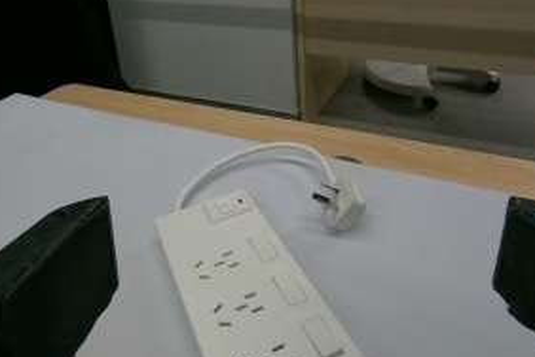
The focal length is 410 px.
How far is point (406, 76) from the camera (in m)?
1.80
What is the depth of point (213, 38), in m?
1.62
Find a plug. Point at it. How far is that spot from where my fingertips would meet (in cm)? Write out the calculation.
Where the fingertips would meet: at (299, 208), depth ≈ 11.2 cm
Plug: at (344, 204), depth ≈ 34.2 cm
Ahead = object depth - fingertip depth = 34.2 - 11.2 = 23.0 cm
Right of the fingertips ≈ 5.5 cm
Down from the fingertips ≈ 1.0 cm
Straight-line distance = √(ahead² + right² + down²) = √(23.0² + 5.5² + 1.0²) = 23.7 cm
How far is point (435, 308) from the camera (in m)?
0.29
